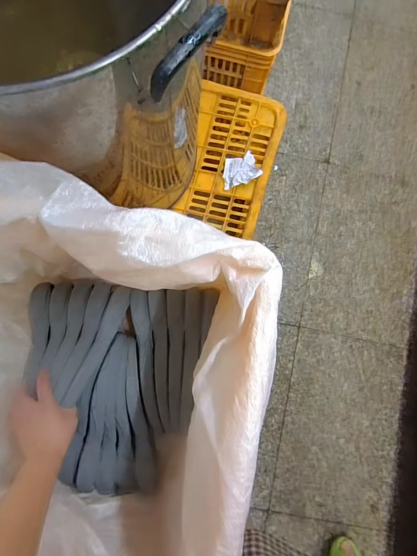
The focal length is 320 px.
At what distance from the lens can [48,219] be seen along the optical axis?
11.60 inches

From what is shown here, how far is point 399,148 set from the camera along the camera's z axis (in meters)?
1.240

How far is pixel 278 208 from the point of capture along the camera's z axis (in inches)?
45.76

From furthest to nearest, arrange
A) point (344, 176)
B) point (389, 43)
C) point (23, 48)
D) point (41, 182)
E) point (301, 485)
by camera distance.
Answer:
1. point (389, 43)
2. point (344, 176)
3. point (301, 485)
4. point (23, 48)
5. point (41, 182)

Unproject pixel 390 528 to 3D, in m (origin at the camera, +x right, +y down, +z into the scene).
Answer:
(0.614, 0.843, 1.076)

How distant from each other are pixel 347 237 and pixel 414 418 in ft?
2.380

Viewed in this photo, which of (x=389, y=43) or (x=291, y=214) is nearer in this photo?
(x=291, y=214)

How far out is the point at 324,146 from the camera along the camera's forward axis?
1.205m

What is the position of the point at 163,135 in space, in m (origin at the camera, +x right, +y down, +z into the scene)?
(-0.079, -0.249, 0.557)

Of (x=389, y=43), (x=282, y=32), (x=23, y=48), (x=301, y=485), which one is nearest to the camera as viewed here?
(x=23, y=48)

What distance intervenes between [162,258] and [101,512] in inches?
19.55

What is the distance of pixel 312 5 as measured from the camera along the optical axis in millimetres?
1292

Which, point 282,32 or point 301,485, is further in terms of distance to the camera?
point 301,485

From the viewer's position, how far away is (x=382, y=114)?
4.120 ft

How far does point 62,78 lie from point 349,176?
1181 mm

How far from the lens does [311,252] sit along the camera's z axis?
3.779ft

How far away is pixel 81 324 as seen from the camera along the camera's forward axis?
0.584 meters

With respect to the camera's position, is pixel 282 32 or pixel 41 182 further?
pixel 282 32

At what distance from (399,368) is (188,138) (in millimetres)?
1056

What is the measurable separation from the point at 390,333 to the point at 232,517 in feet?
3.468

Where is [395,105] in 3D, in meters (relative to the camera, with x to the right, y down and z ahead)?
(0.741, -0.683, 1.266)

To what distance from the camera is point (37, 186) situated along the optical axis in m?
0.313

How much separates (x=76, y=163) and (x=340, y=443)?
1.169 m
